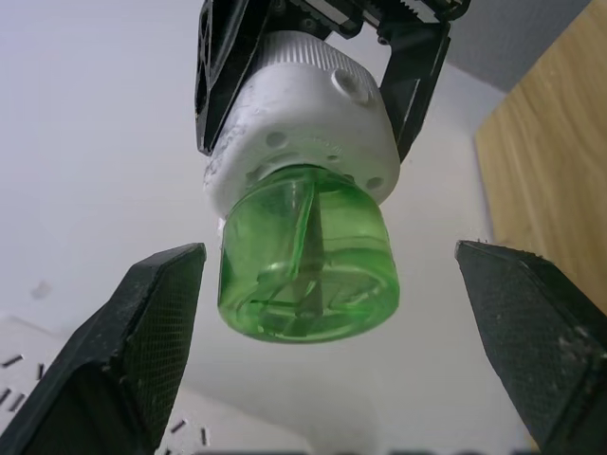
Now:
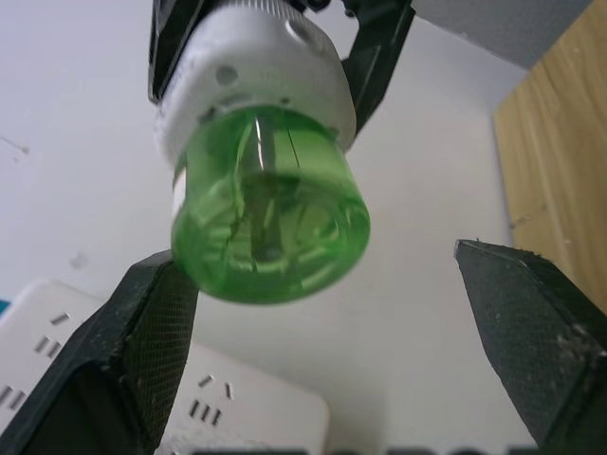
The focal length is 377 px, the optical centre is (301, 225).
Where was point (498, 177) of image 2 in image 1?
[481, 197]
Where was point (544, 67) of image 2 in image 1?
[523, 90]
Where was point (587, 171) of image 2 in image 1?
[570, 192]
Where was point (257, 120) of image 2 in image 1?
moved
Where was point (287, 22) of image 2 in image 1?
moved
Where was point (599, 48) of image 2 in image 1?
[575, 72]
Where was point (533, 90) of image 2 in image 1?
[513, 112]
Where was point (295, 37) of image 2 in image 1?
moved
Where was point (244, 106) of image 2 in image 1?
moved
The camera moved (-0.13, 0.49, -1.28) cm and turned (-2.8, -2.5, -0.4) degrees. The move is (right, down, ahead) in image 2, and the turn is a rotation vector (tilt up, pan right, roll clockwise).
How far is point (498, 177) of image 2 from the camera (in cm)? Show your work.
In image 1: (481, 197)
Lens distortion: small
With the camera's turn undone = (481, 197) rotated by (2.8, 2.5, 0.4) degrees = (503, 179)
Shift in x = 503 − 498 = 5 px, too small to triangulate
Depth ≈ 46.5 cm
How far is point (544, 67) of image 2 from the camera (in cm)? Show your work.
In image 1: (523, 90)
Lens distortion: small
With the camera's turn undone = (523, 90) rotated by (2.8, 2.5, 0.4) degrees = (551, 66)
Shift in x = 551 − 544 = 7 px, too small to triangulate
Depth ≈ 44.1 cm
